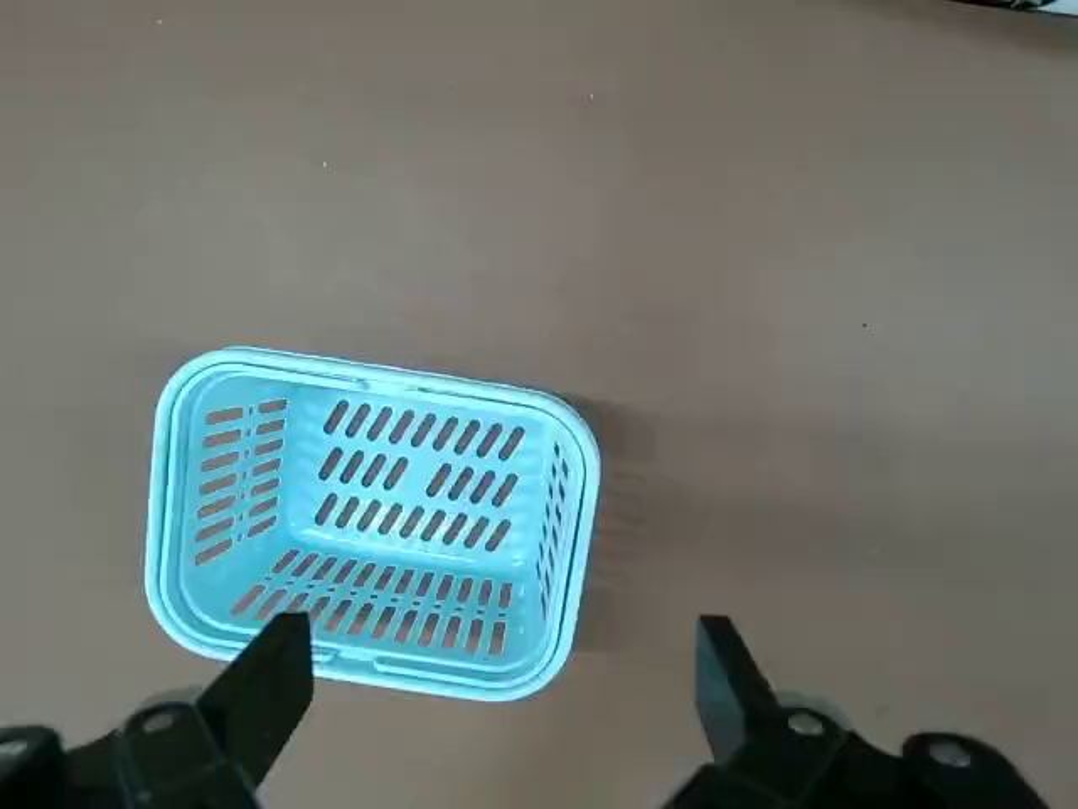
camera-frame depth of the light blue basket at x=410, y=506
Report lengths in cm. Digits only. 65.1
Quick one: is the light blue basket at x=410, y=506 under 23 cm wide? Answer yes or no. no
